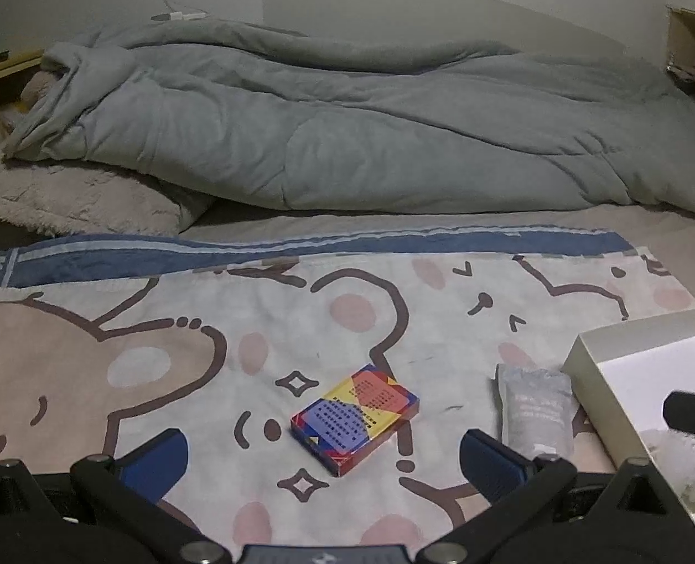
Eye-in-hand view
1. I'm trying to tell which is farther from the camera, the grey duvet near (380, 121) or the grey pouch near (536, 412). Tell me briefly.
Probably the grey duvet.
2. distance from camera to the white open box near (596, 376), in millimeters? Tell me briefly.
Looks like 313 millimeters.
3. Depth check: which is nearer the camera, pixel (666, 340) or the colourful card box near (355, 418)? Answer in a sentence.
It's the colourful card box near (355, 418).
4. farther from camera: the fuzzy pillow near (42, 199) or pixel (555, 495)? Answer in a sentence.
It would be the fuzzy pillow near (42, 199).
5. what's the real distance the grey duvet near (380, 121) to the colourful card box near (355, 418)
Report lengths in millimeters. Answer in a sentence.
It comes to 502 millimeters.
